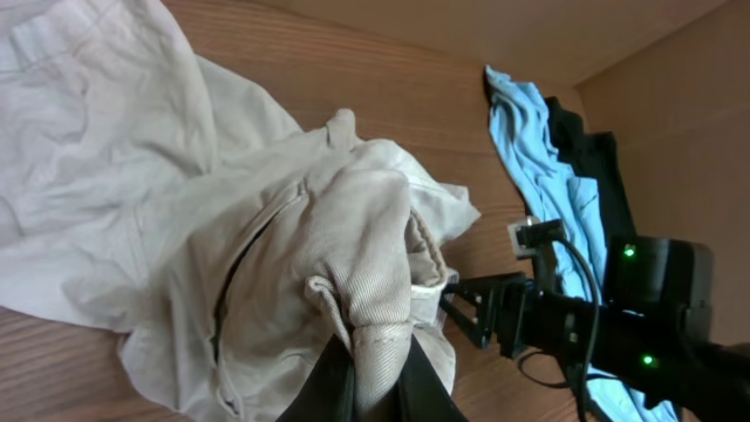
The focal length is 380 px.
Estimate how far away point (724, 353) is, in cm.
25.7
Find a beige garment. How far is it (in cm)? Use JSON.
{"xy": [168, 177], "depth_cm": 32.2}
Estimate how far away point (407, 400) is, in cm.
6.1
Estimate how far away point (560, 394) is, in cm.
52.5
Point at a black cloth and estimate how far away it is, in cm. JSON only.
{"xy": [587, 150], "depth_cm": 72.3}
